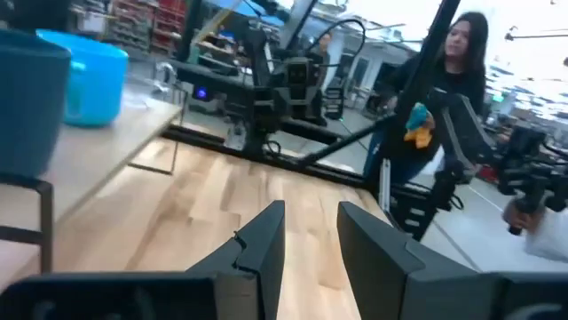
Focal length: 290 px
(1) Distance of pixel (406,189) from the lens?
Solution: 104.7 centimeters or so.
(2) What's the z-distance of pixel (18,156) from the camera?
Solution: 22.1 centimeters from the camera.
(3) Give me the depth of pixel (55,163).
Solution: About 28.1 centimeters from the camera.
